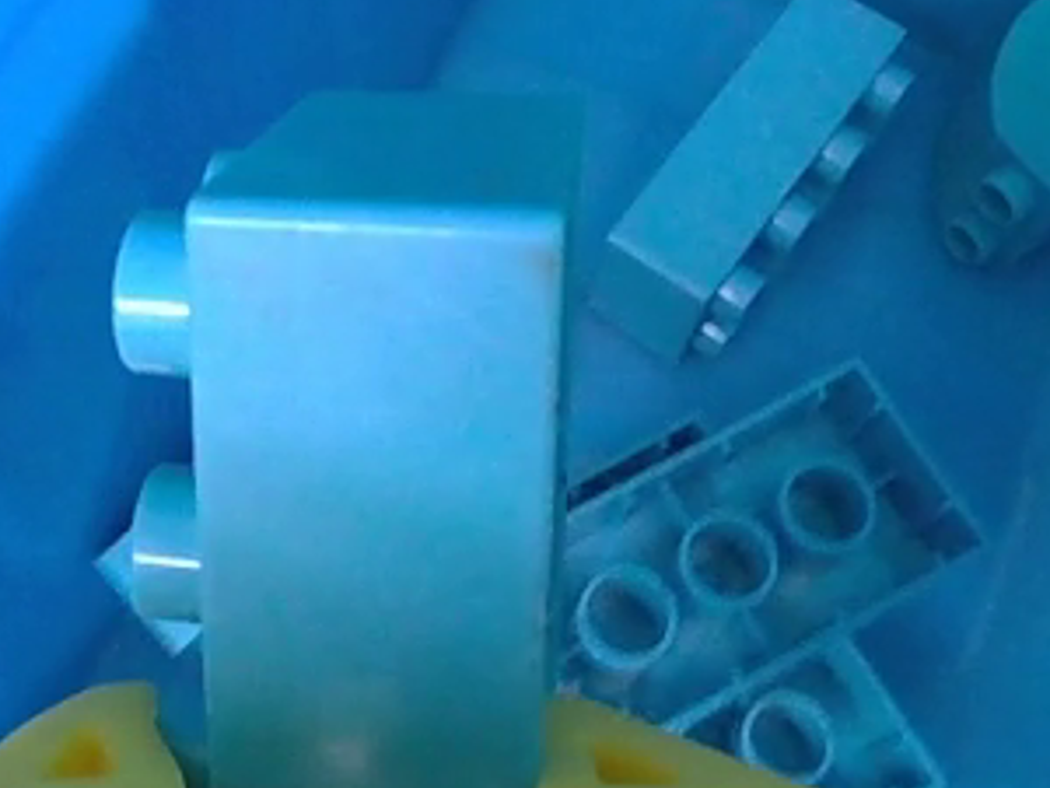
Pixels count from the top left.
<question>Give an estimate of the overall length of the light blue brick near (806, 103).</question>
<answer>6.9 centimeters.</answer>
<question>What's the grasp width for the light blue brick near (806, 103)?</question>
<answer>2.5 centimeters.</answer>
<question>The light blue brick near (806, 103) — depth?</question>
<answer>22.9 centimeters.</answer>
